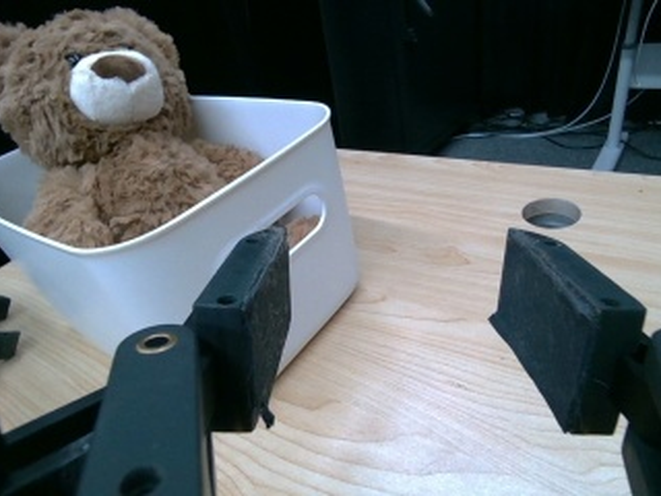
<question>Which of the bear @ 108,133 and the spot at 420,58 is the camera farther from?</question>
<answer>The spot at 420,58</answer>
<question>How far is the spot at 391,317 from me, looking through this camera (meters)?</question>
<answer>0.336 m</answer>
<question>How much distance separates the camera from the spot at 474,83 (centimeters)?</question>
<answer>197.7 cm</answer>
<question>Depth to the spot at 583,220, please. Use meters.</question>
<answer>0.377 m</answer>
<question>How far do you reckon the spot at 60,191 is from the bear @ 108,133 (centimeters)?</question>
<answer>5.1 cm</answer>
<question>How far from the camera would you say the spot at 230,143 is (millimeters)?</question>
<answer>389 mm</answer>
